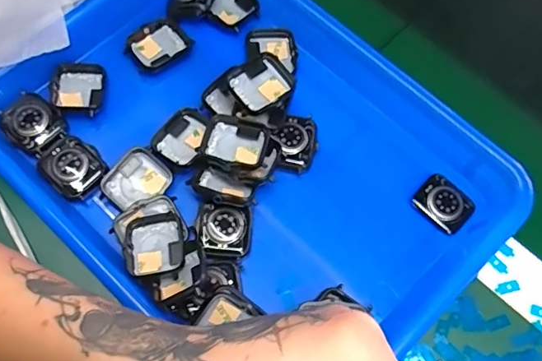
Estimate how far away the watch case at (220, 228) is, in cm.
32.3
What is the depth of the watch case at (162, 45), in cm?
37.2
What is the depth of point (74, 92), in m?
0.347
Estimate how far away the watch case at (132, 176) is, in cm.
33.4
